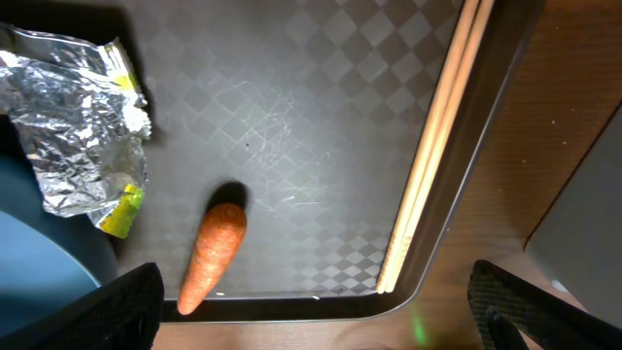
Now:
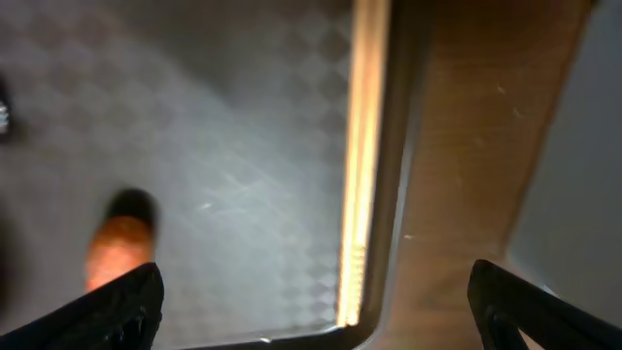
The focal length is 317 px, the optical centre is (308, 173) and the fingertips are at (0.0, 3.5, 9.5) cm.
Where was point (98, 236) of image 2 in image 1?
[207, 217]
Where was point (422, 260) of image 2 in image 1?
[455, 248]
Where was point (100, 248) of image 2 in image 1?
[209, 226]
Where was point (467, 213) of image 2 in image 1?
[502, 215]
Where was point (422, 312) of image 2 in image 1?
[445, 285]
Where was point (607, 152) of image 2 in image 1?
out of view
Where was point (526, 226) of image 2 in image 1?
[550, 229]
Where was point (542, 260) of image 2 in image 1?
[559, 259]
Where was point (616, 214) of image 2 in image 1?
out of view
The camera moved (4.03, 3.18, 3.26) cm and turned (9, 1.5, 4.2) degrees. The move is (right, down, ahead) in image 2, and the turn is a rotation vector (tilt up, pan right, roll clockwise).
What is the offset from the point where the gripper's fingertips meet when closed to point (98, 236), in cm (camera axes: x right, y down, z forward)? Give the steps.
In image 1: (207, 217)
Lens distortion: small
With the camera's turn undone = (207, 217) rotated by (-9, -1.5, -4.2) degrees = (199, 278)
Disparity in x = 199 − 98 = 101 px
Pixels from centre = 199 − 308 = -109 px
Depth = (focal length × move right − pixels from centre × move ahead) / disparity = (317 × 4.03 − (-109) × 3.26) / 101 = (1277.51 − (-355.34)) / 101 = 1632.85 / 101 = 16.2 cm
Right of the camera ≈ -10.9 cm
Down from the camera ≈ 3.3 cm
Offset = (right, down, depth) − fingertips = (-10.9, 3.3, 16.2) − (0.0, 3.5, 9.5) = (-10.9, -0.2, 6.7) cm
Would the fingertips close on that exact spot? no
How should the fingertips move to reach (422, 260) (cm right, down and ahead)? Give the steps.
In image 1: (455, 248)
Lens distortion: small
With the camera's turn undone = (455, 248) rotated by (-9, -1.5, -4.2) degrees = (459, 290)
Disparity in x = 459 − 422 = 37 px
Pixels from centre = 459 − 308 = 151 px
Depth = (focal length × move right − pixels from centre × move ahead) / disparity = (317 × 4.03 − 151 × 3.26) / 37 = (1277.51 − 492.26) / 37 = 785.25 / 37 = 21.2 cm
Right of the camera = (x − centre x) × depth / focal length = (422 − 308) × 21.2 / 317 = 7.6 cm
Down from the camera = (y − centre y) × depth / focal length = (260 − 173) × 21.2 / 317 = 5.8 cm
Offset = (right, down, depth) − fingertips = (7.6, 5.8, 21.2) − (0.0, 3.5, 9.5) = (7.6, 2.3, 11.7) cm
Would the fingertips close on that exact spot? no
